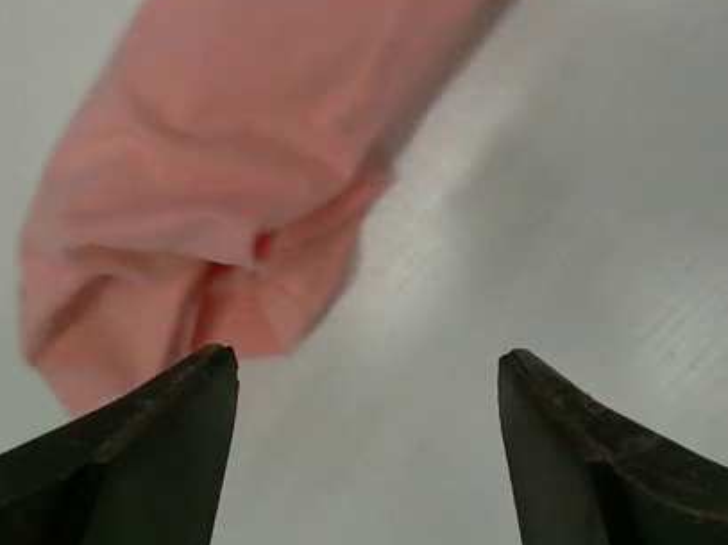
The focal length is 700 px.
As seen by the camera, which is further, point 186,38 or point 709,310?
point 709,310

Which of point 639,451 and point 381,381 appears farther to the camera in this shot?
point 381,381

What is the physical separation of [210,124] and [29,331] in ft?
0.35

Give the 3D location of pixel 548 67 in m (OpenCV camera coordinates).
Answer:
(0.064, -0.071, 0.240)

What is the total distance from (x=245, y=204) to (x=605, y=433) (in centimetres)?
14.8

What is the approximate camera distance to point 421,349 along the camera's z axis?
27.9 cm

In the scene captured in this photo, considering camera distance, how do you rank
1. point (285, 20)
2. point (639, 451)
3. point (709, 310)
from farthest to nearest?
point (709, 310) → point (285, 20) → point (639, 451)

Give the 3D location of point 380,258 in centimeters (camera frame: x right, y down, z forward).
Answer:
(0.6, -0.6, 27.5)

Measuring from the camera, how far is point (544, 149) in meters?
0.25

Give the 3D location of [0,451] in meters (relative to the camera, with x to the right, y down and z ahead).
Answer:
(-0.186, 0.092, 0.362)

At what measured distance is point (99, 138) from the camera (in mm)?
227

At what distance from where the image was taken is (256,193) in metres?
0.22

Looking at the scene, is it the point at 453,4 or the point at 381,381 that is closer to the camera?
the point at 453,4

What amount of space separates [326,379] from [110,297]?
0.303ft

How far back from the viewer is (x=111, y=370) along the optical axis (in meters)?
0.27

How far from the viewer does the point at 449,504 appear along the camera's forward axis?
291mm

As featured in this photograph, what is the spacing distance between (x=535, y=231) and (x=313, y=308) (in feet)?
0.30

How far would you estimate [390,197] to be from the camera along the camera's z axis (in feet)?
0.88

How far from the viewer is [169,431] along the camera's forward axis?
11.1cm

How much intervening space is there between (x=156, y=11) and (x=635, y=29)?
0.510 feet

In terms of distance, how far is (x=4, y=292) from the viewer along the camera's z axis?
33.6 centimetres

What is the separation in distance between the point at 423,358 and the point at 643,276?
0.09 meters

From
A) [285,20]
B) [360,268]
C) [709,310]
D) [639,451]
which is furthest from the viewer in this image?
[360,268]
